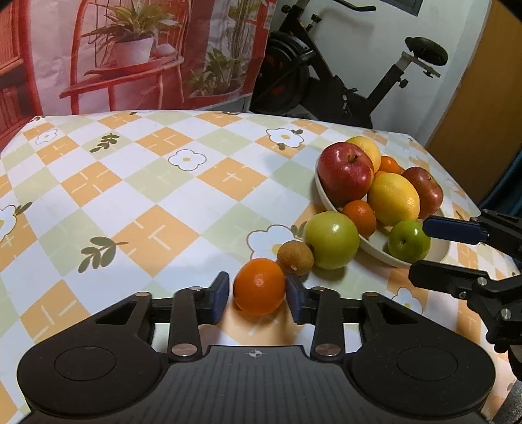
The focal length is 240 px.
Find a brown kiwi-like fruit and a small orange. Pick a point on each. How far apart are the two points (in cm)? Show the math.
Brown kiwi-like fruit: at (295, 257), depth ≈ 17.8 cm
Small orange: at (260, 285), depth ≈ 14.4 cm
Difference in the image plane ≈ 2.9 cm
Depth difference = 17.8 - 14.4 = 3.4 cm
Total distance = √(difference in the image plane² + depth difference²) = √(2.9² + 3.4²) = 4.5 cm
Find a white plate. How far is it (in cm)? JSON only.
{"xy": [326, 199], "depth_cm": 22.2}
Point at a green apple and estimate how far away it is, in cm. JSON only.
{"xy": [331, 239], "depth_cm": 17.6}
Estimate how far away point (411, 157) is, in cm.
42.3
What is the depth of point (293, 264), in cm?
17.8
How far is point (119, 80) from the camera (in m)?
0.557
